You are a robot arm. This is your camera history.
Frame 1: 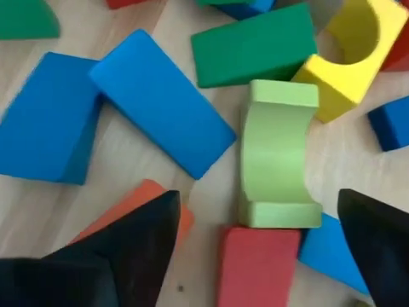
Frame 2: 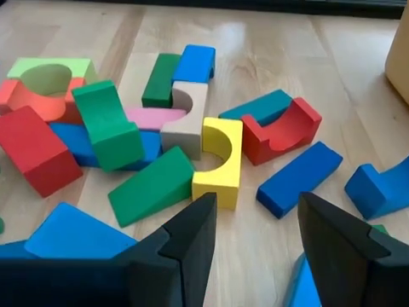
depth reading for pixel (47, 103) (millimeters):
246
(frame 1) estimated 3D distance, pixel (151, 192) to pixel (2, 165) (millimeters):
52
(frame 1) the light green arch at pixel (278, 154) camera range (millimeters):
124
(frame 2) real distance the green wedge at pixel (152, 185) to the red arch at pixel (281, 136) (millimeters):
110
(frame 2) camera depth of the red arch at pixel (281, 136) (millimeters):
225
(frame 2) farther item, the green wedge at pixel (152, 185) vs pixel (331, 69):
pixel (331, 69)
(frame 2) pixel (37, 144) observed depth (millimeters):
192
